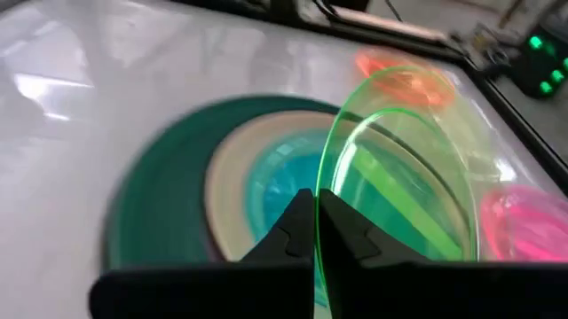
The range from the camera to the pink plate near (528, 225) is 29 centimeters.
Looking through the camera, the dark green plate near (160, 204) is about 20 centimeters away.
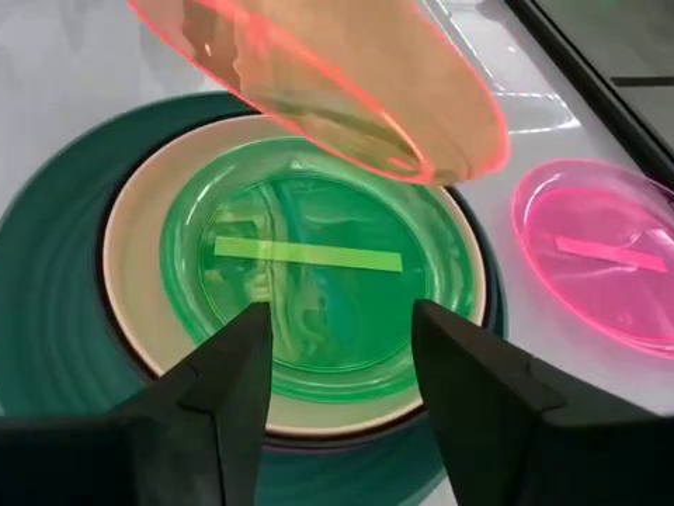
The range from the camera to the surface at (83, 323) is 21 centimeters.
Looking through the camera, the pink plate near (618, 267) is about 32 centimeters away.
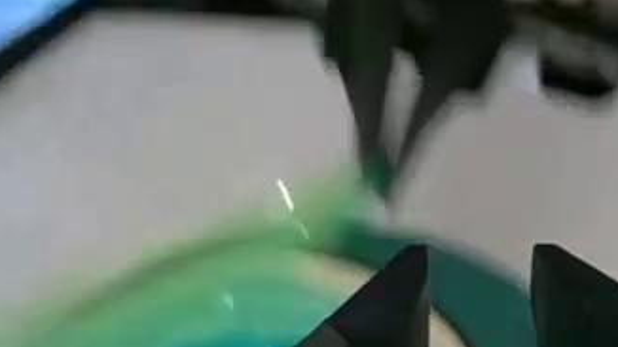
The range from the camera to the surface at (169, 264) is 35 centimeters.
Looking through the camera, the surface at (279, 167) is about 41 centimeters away.
